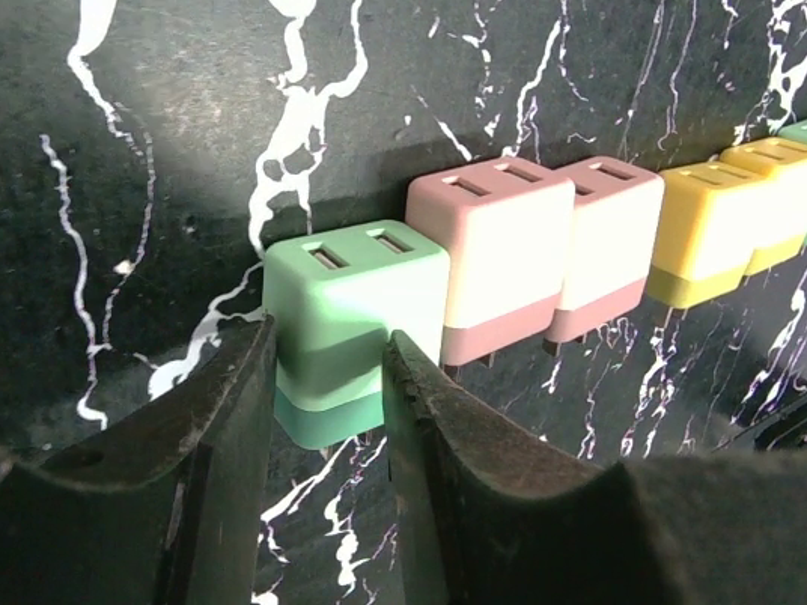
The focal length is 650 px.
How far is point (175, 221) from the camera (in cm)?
13.8
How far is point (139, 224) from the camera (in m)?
0.134
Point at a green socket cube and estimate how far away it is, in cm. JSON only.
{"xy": [357, 277], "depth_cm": 13.9}
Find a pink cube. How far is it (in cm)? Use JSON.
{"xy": [490, 208], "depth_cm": 15.3}
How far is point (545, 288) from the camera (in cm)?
17.3
